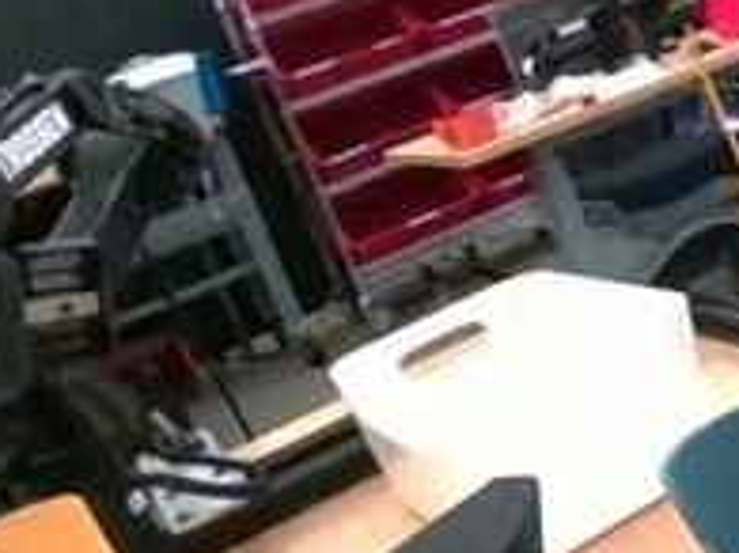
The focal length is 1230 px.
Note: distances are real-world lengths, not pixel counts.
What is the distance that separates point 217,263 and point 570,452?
378.2 centimetres

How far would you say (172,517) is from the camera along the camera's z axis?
733mm

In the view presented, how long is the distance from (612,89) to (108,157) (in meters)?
2.002

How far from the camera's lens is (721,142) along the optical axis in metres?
3.312

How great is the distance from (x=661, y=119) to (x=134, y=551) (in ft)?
9.278

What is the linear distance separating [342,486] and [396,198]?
3385 millimetres

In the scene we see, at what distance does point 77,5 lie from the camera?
163.98 inches

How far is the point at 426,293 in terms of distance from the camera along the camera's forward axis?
13.765 ft

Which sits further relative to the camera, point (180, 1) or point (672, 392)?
point (180, 1)

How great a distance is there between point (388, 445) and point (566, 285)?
0.432 ft

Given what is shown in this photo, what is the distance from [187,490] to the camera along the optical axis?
2.284 feet

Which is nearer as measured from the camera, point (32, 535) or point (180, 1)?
point (32, 535)

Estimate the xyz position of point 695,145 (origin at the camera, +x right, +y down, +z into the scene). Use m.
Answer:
(0.895, -0.363, 3.301)

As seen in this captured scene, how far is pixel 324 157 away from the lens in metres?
4.075

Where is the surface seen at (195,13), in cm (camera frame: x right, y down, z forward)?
(-53.7, -85.3, 423.3)

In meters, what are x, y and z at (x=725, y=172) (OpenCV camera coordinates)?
(0.994, -0.296, 3.340)

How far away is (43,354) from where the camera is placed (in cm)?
58.0

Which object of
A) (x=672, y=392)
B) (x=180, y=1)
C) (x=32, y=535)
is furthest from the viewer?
(x=180, y=1)

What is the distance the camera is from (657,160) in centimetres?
324.4

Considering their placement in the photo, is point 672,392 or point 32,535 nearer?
point 672,392

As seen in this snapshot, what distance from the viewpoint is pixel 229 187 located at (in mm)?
4180

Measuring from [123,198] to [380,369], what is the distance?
218 mm

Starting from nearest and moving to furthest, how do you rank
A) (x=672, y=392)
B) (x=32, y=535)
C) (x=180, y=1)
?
1. (x=672, y=392)
2. (x=32, y=535)
3. (x=180, y=1)
